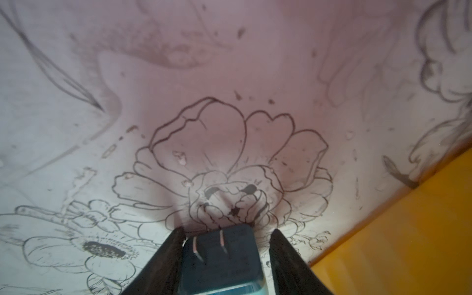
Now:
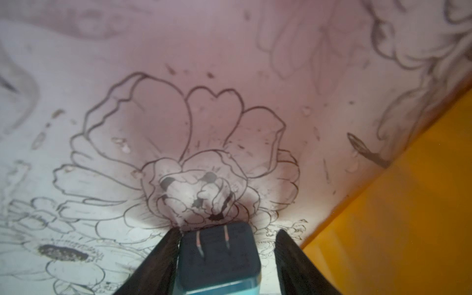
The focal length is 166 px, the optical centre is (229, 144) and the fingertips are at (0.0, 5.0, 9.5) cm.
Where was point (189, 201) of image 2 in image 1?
[227, 209]
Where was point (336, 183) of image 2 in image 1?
[364, 199]
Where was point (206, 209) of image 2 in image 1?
[241, 217]
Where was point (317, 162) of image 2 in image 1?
[351, 180]
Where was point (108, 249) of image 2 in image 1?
[144, 248]
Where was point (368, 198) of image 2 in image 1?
[392, 216]
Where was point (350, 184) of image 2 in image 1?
[377, 202]
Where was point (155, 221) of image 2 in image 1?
[192, 226]
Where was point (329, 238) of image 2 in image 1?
[351, 250]
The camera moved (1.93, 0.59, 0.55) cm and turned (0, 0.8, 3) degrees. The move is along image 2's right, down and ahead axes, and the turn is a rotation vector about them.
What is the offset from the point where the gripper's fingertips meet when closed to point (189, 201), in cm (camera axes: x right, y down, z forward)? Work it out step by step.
Match in image 1: (227, 209)
Lens distortion: small
Corrected for the turn = (227, 209) rotated by (0, -0.8, -3) degrees = (228, 209)
Shift in x = 228 - 189 = 39 px
Pixels from centre = 228 - 229 = -1 px
Depth = (focal length * move right - pixels from centre * move ahead) / shift = (166 * 1.93 - (-1) * 0.55) / 39 = (320.38 - (-0.55)) / 39 = 320.93 / 39 = 8.2 cm
Right of the camera ≈ -2.0 cm
Down from the camera ≈ 2.6 cm
Offset = (right, down, depth) - fingertips = (-2.0, 2.6, 8.2) - (0.0, 5.0, 9.5) = (-2.0, -2.4, -1.3) cm
Between the fingers? no
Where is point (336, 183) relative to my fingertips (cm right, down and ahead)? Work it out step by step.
Match in image 1: (364, 199)
Lens distortion: small
Corrected for the turn = (364, 199) rotated by (0, -0.8, -3) degrees = (363, 191)
Shift in x = 363 - 336 = 27 px
Pixels from centre = 363 - 229 = 134 px
Depth = (focal length * move right - pixels from centre * move ahead) / shift = (166 * 1.93 - 134 * 0.55) / 27 = (320.38 - 73.7) / 27 = 246.68 / 27 = 9.1 cm
Right of the camera = (x - centre x) * depth / focal length = (336 - 229) * 9.1 / 166 = 5.9 cm
Down from the camera = (y - centre y) * depth / focal length = (183 - 144) * 9.1 / 166 = 2.1 cm
Offset = (right, down, depth) - fingertips = (5.9, 2.1, 9.1) - (0.0, 5.0, 9.5) = (5.9, -2.9, -0.4) cm
Between the fingers? no
